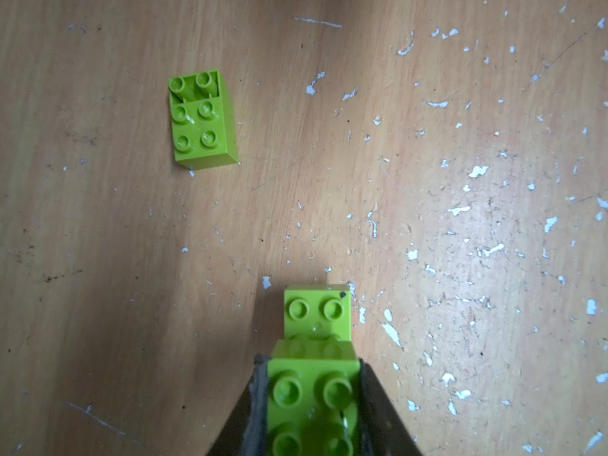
Of the two, pixel (267, 405) and pixel (37, 232), the one nearest the camera is pixel (267, 405).
Seen from the camera, pixel (113, 325) lies at a depth of seventeen centimetres.
The segment joining pixel (97, 193) and pixel (399, 368) has a length of twenty-two centimetres.
